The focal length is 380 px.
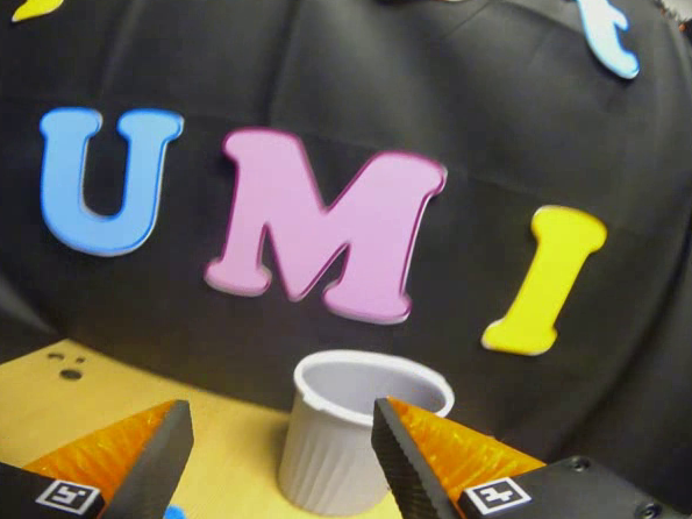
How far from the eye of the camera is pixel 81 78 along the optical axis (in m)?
0.383

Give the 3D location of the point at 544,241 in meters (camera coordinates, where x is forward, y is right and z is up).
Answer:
(0.458, 0.274, 0.024)

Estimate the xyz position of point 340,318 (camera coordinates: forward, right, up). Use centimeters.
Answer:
(49.1, -0.6, -8.9)

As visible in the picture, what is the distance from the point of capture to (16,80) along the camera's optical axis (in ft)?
1.228

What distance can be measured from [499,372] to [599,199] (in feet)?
1.051

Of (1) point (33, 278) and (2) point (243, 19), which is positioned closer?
(2) point (243, 19)

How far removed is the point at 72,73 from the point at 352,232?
1.638ft

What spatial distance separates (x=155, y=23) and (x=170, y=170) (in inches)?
10.06

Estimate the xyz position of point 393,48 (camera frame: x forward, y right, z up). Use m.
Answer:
(0.398, 0.072, 0.297)

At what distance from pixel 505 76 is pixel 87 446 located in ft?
1.807

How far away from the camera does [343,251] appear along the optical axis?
468mm

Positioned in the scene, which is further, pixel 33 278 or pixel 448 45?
pixel 33 278

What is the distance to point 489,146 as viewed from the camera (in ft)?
1.419

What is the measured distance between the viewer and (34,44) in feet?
1.173

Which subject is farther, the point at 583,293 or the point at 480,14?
the point at 583,293

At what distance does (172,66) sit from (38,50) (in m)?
0.294

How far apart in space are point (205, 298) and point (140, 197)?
0.184 meters

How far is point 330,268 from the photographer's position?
0.474 meters

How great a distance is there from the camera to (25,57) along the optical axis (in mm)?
362

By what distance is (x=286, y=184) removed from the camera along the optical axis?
437 millimetres

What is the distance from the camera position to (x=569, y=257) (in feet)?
1.516
